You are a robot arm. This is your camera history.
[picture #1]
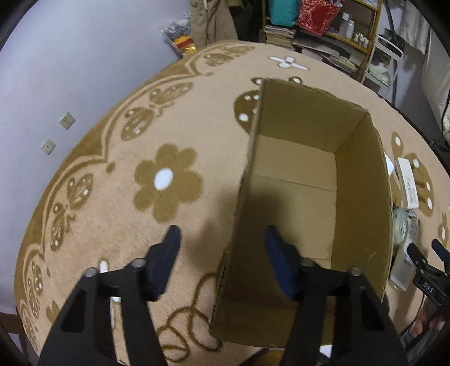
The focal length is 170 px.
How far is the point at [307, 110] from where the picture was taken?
17.9 cm

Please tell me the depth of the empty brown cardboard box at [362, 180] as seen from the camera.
15.0 cm

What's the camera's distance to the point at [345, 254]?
15.2 cm

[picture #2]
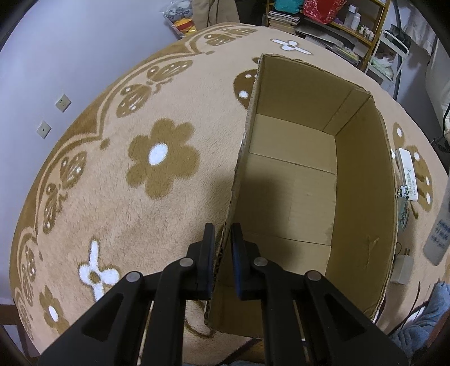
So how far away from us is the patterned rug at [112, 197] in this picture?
21.2 cm

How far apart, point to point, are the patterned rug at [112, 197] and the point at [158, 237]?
9.3 cm

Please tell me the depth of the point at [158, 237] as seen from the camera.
19.4 cm

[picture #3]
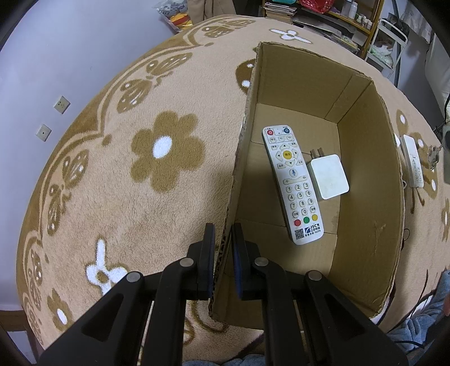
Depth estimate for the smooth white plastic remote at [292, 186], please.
18.1 cm

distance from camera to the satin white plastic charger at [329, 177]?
17.5 cm

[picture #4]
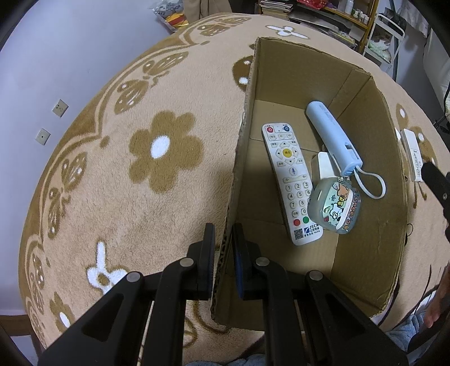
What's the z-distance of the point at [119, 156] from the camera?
22.5 cm

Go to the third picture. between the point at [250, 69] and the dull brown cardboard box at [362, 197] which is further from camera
the point at [250, 69]

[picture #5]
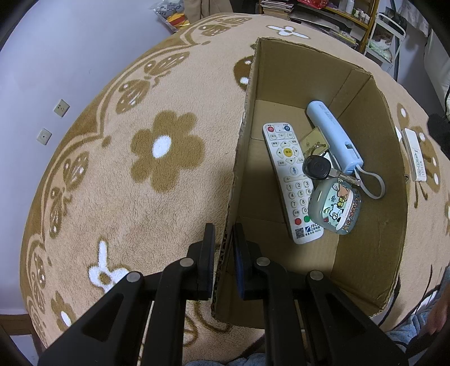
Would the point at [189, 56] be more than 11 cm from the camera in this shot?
yes

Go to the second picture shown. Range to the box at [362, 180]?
14.4 cm

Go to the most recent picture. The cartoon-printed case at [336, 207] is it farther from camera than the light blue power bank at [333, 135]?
no

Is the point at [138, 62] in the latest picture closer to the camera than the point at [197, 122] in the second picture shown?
no

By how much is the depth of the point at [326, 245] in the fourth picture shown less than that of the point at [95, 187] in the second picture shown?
4.9 cm

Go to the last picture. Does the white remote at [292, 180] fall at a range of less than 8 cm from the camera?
no

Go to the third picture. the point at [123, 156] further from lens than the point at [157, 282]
yes

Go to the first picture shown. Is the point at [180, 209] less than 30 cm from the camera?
yes

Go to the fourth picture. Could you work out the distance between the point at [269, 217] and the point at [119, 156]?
22.4 cm

